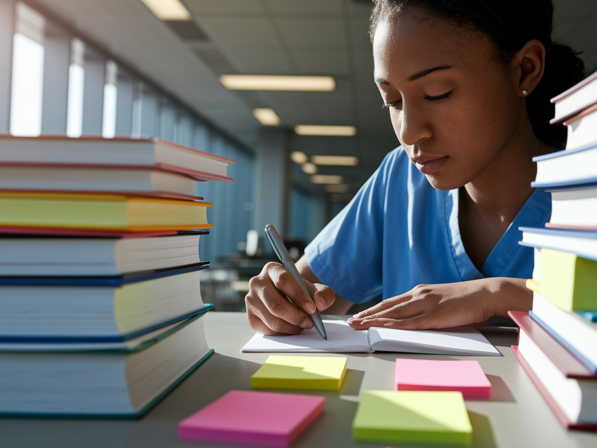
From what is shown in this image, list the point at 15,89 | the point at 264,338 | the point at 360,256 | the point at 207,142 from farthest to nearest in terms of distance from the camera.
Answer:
the point at 207,142
the point at 15,89
the point at 360,256
the point at 264,338

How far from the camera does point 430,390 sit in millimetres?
456

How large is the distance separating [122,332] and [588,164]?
0.44 metres

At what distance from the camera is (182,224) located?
57 cm

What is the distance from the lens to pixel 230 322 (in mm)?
857

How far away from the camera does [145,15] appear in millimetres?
4086

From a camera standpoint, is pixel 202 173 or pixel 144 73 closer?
pixel 202 173

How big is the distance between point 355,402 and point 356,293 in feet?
2.73

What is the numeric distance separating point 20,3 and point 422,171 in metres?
4.02

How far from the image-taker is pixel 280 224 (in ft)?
29.7

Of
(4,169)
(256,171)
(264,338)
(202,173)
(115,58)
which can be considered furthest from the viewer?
(256,171)

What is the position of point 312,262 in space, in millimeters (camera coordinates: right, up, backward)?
(38, -104, -1245)

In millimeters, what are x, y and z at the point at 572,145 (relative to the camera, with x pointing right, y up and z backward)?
(287, 82, -474)

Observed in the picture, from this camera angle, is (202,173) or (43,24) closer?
(202,173)

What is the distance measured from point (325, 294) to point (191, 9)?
3683mm

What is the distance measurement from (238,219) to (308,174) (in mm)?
4575

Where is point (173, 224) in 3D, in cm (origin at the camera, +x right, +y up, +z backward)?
(-14, 0, -54)

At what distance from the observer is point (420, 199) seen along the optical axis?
1.21 meters

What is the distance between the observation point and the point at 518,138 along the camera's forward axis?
3.53 ft

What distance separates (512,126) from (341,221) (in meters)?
0.51

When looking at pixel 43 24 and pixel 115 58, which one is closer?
pixel 43 24

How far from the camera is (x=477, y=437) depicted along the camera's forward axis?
0.36 m

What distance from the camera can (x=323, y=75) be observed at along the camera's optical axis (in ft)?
17.7
